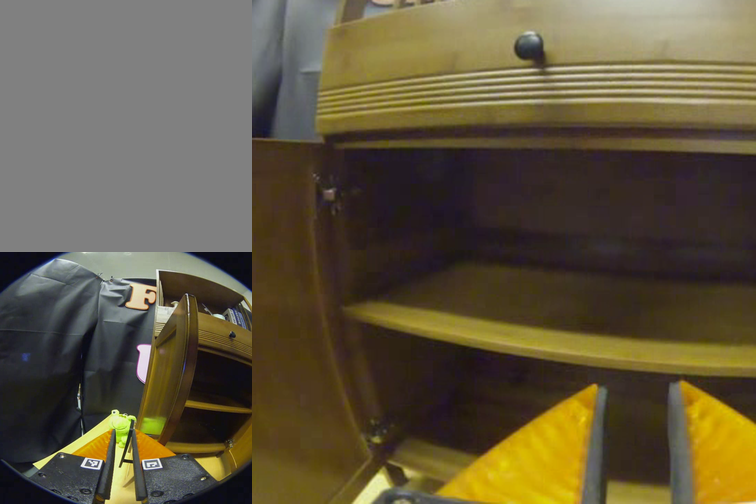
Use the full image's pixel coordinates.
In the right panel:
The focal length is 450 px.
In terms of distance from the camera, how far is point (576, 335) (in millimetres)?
431

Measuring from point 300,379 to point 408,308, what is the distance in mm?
162

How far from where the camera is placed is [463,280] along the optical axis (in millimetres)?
619

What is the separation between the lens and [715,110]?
0.274 m

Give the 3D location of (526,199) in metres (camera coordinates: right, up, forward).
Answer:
(0.033, 0.091, 0.679)

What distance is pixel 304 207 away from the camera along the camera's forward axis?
435 mm

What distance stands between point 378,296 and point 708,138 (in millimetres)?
437

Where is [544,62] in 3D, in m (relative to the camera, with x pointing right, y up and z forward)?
(0.025, 0.168, 0.319)

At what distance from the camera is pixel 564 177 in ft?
2.116

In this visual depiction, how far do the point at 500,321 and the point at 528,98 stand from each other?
26.4cm

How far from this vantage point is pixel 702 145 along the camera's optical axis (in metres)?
0.291

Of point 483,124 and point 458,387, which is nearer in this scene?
point 483,124

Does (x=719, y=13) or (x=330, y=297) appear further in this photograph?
(x=330, y=297)

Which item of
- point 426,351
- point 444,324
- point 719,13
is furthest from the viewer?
point 426,351

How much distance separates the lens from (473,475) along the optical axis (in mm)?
101

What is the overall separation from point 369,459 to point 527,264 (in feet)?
1.329

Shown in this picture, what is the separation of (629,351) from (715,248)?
27.9 cm

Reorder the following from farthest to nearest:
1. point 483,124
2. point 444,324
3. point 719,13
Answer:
point 444,324 → point 483,124 → point 719,13

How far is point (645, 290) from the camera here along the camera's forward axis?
54.1 cm

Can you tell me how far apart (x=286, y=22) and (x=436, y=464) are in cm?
89.0

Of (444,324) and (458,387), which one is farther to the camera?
(458,387)

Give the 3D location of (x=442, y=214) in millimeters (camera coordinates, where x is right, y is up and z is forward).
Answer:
(-98, 63, 687)

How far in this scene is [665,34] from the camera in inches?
10.87
